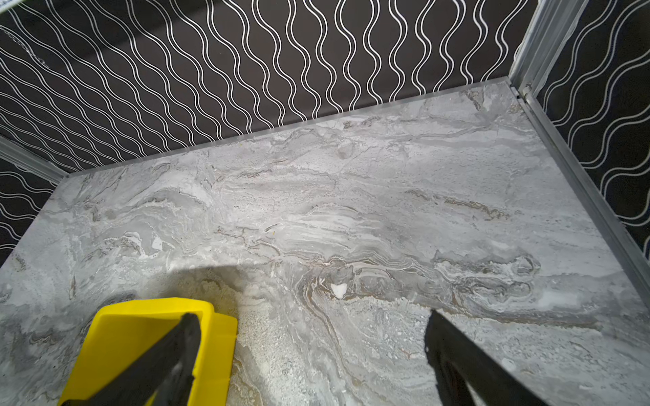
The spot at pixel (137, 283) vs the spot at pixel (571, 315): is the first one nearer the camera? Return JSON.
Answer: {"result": false}
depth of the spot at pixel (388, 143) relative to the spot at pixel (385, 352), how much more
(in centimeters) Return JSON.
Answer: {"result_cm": 13.9}
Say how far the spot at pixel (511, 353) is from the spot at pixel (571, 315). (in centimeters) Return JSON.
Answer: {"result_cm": 7.0}
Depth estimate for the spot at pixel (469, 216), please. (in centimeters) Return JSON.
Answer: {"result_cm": 29.8}
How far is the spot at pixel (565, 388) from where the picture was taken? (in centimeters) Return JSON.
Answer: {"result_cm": 20.5}
